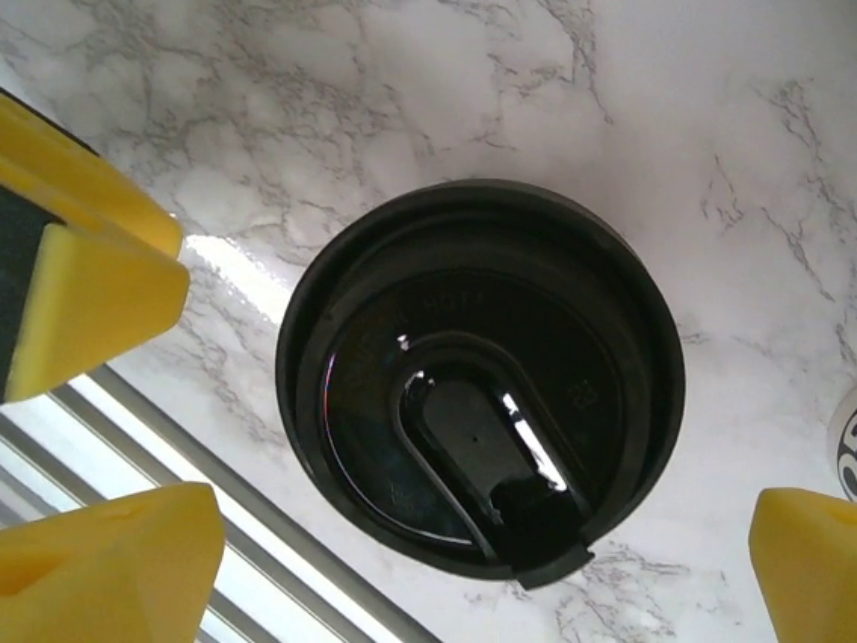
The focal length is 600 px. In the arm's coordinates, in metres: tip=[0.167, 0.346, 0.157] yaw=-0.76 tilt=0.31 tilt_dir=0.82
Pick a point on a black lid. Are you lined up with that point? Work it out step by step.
Black lid: at (481, 374)
Going straight down, the gripper lands at: (488, 456)
Error right in the picture ≈ -0.001 m
Error up in the picture ≈ 0.017 m
Picture right, in the arm's axes = (cos(yaw), sin(yaw)) = (cos(-0.76), sin(-0.76)) = (0.725, -0.689)
Picture up, in the arm's axes = (-sin(yaw), cos(yaw)) = (0.689, 0.725)
Move = error right · picture right + error up · picture up = -0.001 · (0.725, -0.689) + 0.017 · (0.689, 0.725) = (0.011, 0.013) m
New position = tip + move = (0.167, 0.346) + (0.011, 0.013) = (0.178, 0.359) m
Length of the move = √(0.011² + 0.013²) = 0.017 m
Lined up (within 0.02 m)? 0.017 < 0.02, so yes
